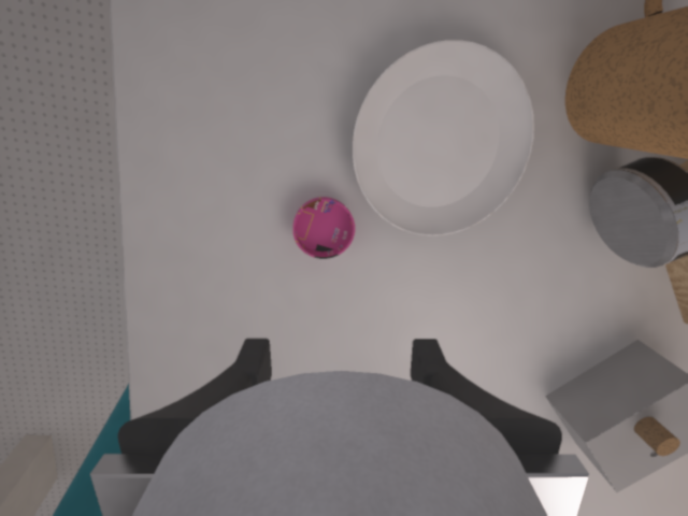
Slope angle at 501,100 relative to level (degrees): 27 degrees
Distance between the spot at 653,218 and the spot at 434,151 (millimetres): 166 millimetres
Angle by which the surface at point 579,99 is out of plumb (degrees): 1 degree
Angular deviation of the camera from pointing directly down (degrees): 24 degrees
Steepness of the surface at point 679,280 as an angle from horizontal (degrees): 90 degrees
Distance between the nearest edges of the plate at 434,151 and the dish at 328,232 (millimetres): 17 millimetres
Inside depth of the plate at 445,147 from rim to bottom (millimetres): 13 millimetres
